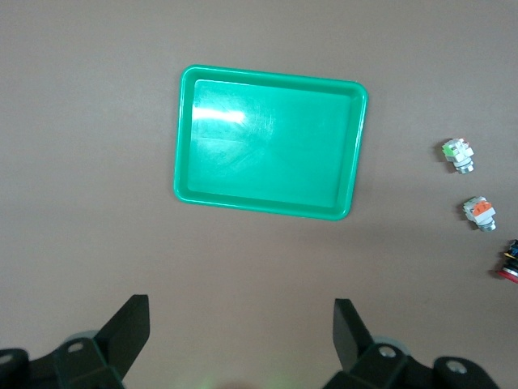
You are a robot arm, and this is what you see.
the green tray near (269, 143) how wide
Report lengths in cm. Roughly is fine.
33 centimetres wide.
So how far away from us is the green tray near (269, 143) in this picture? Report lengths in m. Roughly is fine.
Around 0.60 metres.
